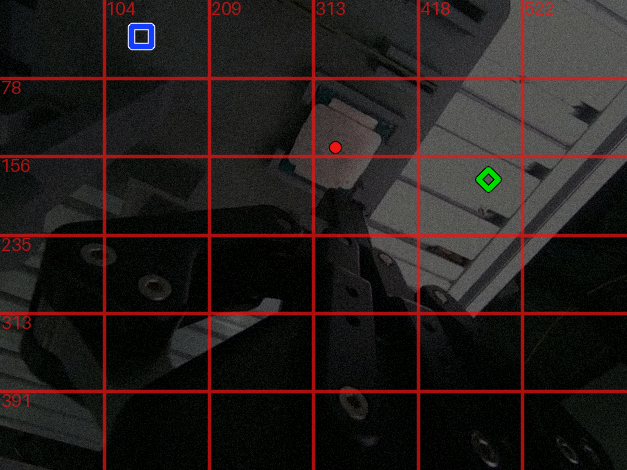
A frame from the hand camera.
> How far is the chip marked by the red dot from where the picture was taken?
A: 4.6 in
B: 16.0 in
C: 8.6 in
C
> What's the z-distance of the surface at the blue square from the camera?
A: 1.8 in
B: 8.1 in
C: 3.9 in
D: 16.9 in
B
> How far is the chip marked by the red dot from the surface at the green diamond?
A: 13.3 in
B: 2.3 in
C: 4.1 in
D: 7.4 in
C
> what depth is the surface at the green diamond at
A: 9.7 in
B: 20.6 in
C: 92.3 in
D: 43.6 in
A
